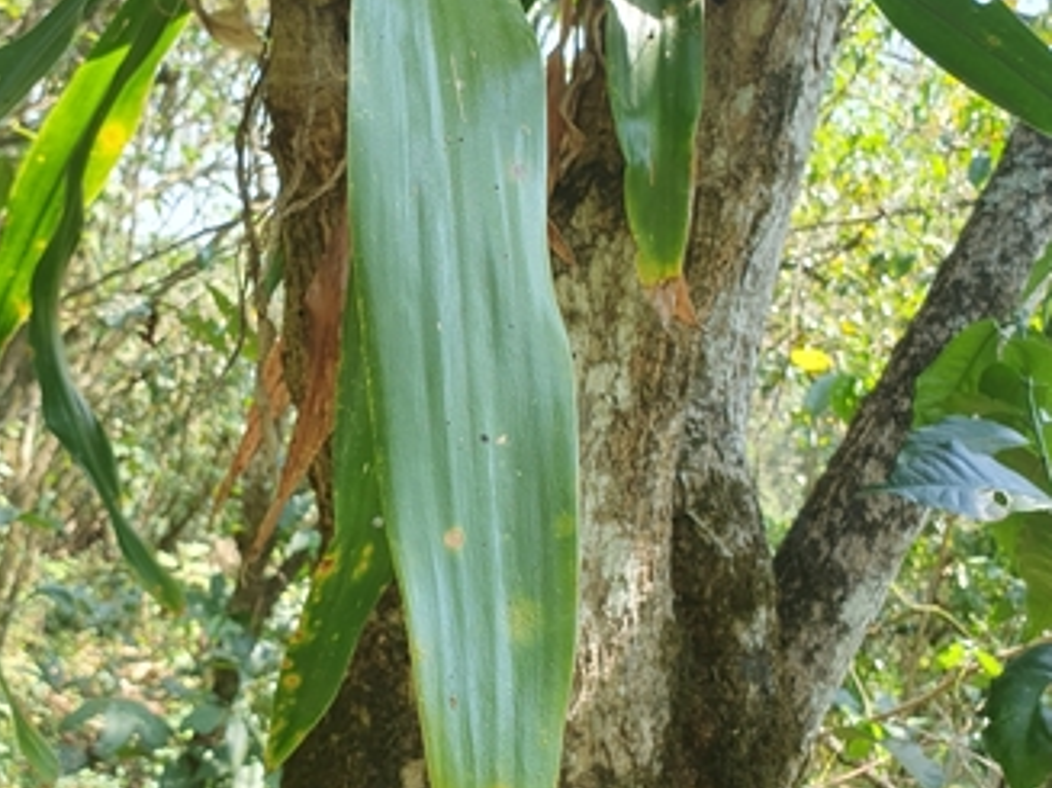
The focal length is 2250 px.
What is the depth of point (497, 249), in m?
0.82
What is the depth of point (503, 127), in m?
0.86
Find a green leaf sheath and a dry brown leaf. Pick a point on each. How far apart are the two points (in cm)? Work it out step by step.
Green leaf sheath: pixel (458, 332), depth ≈ 79.5 cm
Dry brown leaf: pixel (316, 377), depth ≈ 115.1 cm
Gap in the image plane ≈ 7.6 cm
Depth gap = 115.1 - 79.5 = 35.6 cm
Straight-line distance = √(gap in the image plane² + depth gap²) = √(7.6² + 35.6²) = 36.4 cm
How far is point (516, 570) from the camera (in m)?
0.76
